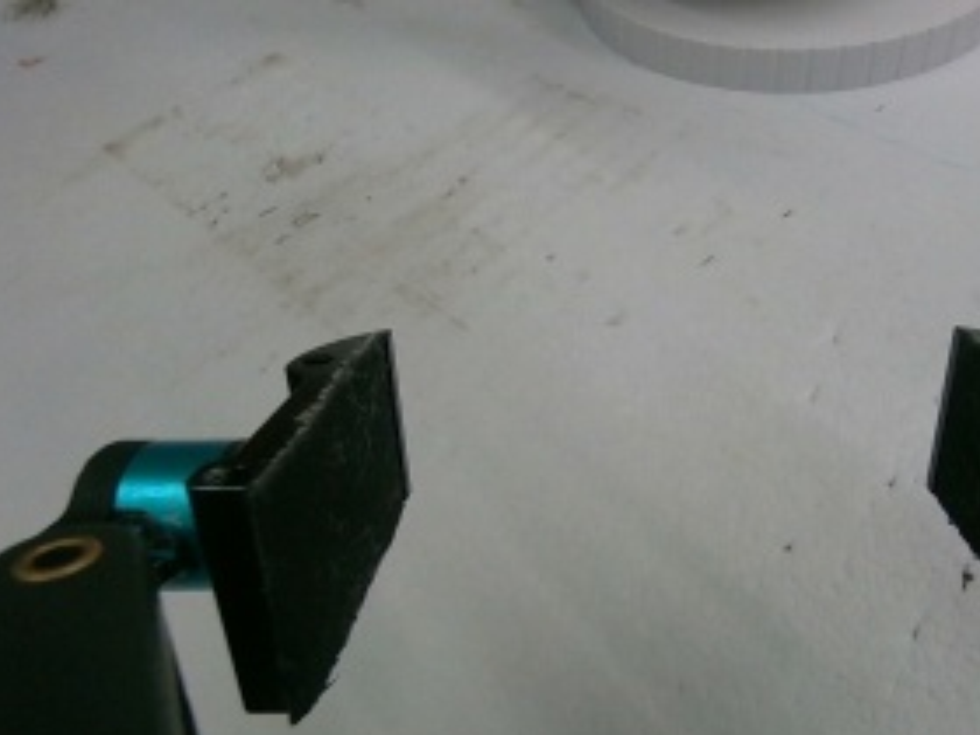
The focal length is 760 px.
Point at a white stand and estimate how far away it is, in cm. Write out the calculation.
Pixel: (796, 43)
Edges: (610, 47), (974, 47)
Span in pixels = 974 - 610 = 364 px
Actual span ~ 12.5 cm
Distance = focal length * actual span / span in pixels = 760 * 12.5 / 364 = 26.1 cm
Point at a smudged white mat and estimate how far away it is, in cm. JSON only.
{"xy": [656, 351], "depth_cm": 19.3}
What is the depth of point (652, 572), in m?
0.159
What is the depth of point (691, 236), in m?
0.217
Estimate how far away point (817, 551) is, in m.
0.158
